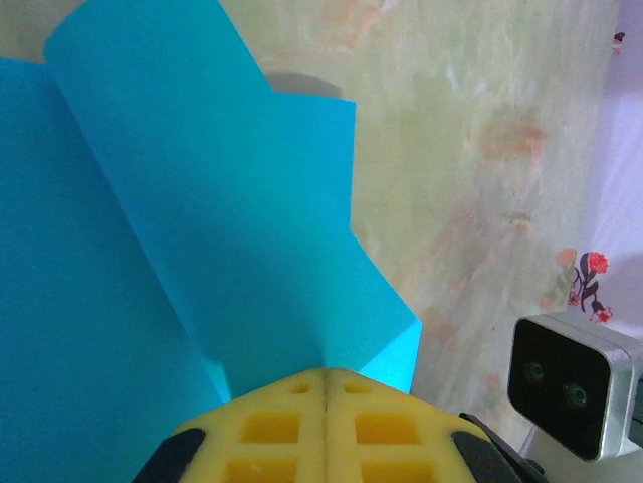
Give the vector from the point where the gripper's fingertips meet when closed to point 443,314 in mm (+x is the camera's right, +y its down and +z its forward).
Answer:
(58, 6, 96)

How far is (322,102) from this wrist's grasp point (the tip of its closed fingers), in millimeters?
64

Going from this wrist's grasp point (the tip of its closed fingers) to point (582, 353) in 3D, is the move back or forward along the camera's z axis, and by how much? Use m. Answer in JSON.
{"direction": "forward", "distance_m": 0.043}

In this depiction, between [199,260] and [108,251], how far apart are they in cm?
1.5

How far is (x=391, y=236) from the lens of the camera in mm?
141

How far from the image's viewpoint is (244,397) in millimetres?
77

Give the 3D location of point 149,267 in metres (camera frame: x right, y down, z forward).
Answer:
(-0.030, 0.005, 0.069)

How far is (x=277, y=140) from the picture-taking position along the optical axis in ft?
0.229

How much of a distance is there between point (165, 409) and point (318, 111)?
0.074 metres

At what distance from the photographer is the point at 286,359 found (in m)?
0.081

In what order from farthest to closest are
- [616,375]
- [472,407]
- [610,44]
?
1. [610,44]
2. [472,407]
3. [616,375]

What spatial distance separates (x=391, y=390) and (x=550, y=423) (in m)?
0.112

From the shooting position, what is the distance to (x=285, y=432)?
0.236 ft

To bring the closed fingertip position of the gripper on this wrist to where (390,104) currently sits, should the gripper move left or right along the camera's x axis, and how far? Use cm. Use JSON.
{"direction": "right", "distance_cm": 2.1}

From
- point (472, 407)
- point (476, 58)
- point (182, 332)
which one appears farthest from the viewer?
point (472, 407)

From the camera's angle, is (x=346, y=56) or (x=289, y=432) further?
(x=346, y=56)

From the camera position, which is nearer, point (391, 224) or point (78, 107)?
point (78, 107)

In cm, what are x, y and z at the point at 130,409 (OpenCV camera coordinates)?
(-3.6, 3.1, 7.3)

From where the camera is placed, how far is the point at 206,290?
2.68 inches

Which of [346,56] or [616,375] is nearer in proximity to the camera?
[346,56]

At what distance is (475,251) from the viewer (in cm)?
21.2

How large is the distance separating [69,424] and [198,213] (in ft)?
0.139

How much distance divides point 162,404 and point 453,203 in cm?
14.5

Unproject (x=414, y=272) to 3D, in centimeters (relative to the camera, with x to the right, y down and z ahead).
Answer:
(3.8, 1.2, 16.0)

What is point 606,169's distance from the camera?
0.533 m

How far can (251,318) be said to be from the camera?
74 millimetres

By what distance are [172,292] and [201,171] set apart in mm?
21
